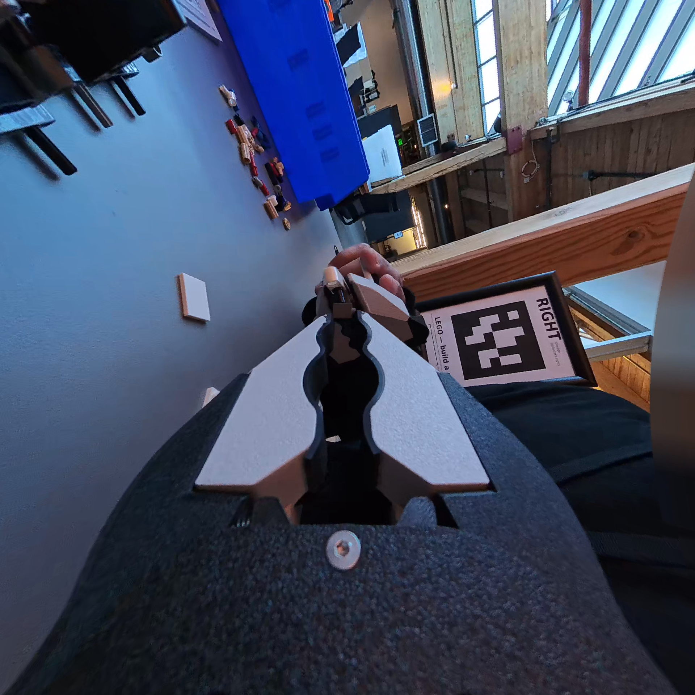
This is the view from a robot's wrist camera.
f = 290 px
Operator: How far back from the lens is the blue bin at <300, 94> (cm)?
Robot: approximately 34 cm
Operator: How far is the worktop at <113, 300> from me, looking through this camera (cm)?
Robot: approximately 12 cm
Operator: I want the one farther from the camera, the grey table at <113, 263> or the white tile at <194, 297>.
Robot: the white tile
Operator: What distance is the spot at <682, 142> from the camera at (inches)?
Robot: approximately 100 in
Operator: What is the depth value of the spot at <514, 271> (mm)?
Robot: approximately 782 mm
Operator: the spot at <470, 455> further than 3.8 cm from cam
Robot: yes
